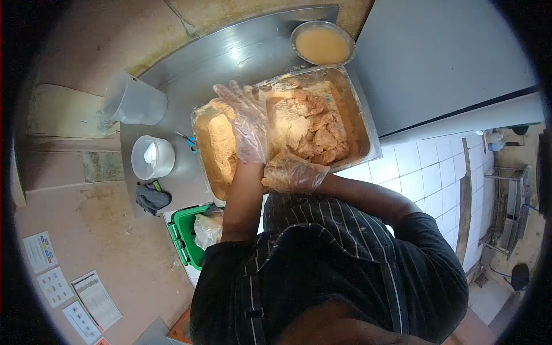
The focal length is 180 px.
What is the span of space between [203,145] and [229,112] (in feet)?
0.83

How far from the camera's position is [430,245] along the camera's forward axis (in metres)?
0.18

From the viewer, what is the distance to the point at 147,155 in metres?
0.58

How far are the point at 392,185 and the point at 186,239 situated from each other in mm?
1745

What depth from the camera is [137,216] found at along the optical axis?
120.2 centimetres

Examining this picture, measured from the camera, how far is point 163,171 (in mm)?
538

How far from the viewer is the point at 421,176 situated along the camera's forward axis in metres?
1.40

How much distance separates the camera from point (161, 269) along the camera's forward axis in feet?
4.13

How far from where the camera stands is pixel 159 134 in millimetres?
626

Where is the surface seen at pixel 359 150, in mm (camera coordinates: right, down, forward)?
(255, -77, 540)

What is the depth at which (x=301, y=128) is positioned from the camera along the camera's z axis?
0.51 m

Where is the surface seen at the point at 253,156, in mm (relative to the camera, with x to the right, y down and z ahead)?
(-62, -38, 378)

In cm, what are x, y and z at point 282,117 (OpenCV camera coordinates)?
(0.1, -16.4, 49.0)

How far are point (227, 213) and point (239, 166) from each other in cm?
11.0

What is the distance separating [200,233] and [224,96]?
2.684 feet

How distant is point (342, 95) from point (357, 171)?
3.446ft

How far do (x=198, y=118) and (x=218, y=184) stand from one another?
0.23m

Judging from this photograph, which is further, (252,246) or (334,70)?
(334,70)

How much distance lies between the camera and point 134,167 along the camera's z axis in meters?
0.52
